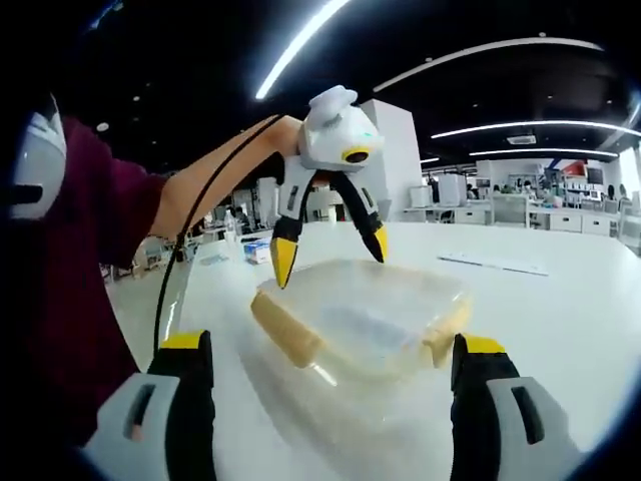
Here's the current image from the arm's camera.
The point at <375, 272> and the point at <328, 426>: which one is nearer to the camera?
the point at <328, 426>
what depth is the point at <318, 234> at
1196 mm
Check whether the distance from the camera to the point at <172, 182> is below 400 mm. Reply YES or NO.
YES
